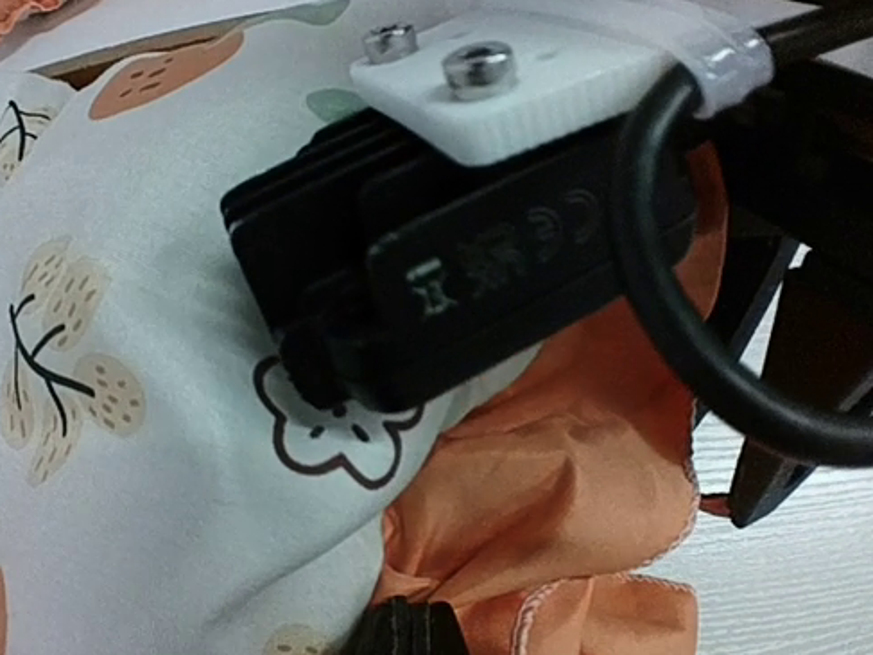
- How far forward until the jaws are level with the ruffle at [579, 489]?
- About 0.4 inches.
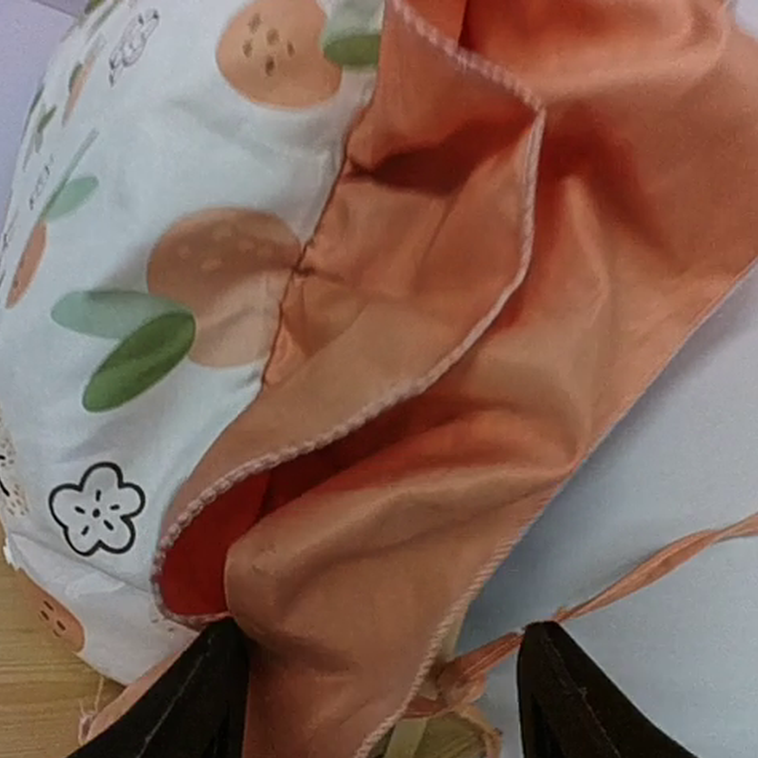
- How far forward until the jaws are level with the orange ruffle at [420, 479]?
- About 0.5 inches.
